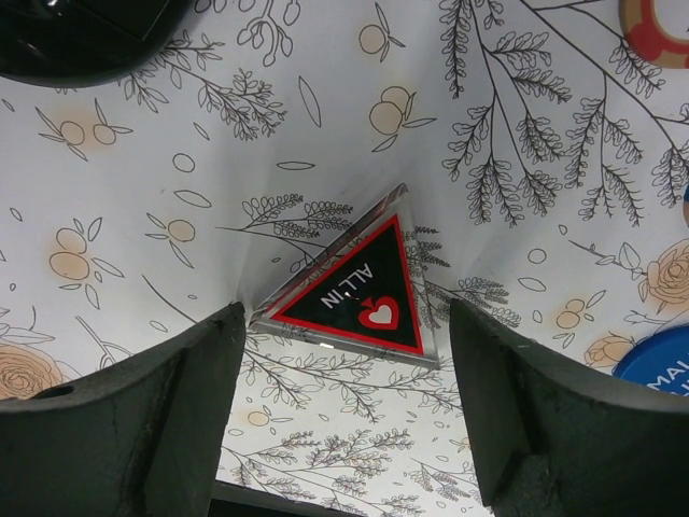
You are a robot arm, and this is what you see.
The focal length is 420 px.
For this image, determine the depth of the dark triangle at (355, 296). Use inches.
about 5.6 inches
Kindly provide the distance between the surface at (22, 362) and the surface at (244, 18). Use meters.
about 0.153 meters
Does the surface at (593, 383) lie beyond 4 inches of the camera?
nope
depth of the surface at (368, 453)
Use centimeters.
about 19.2 centimeters
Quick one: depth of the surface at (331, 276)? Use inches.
about 5.5 inches
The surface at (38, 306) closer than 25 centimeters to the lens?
yep
